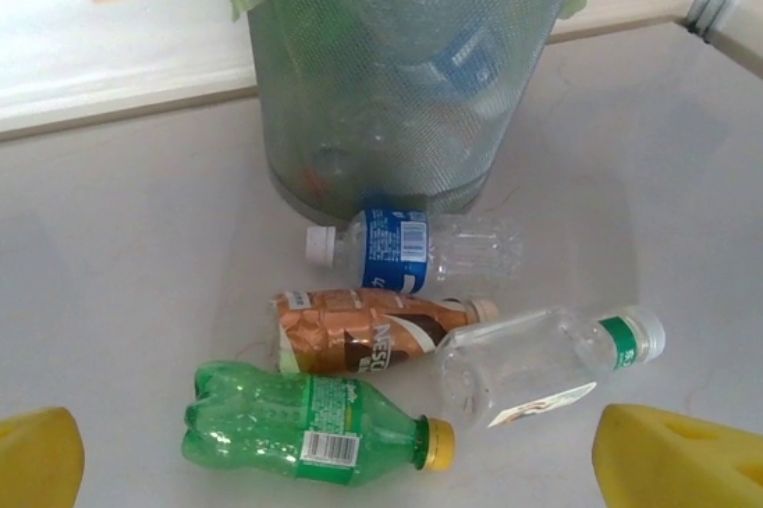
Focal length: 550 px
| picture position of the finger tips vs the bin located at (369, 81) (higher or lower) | Lower. |
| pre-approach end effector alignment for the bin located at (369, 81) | 2.3 cm to the right / 0.7 cm up. |
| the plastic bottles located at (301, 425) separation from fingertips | 22.2 cm. |
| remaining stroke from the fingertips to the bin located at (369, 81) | 28.5 cm. |
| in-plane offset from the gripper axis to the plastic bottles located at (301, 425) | 1.7 cm to the left / 15.6 cm down. |
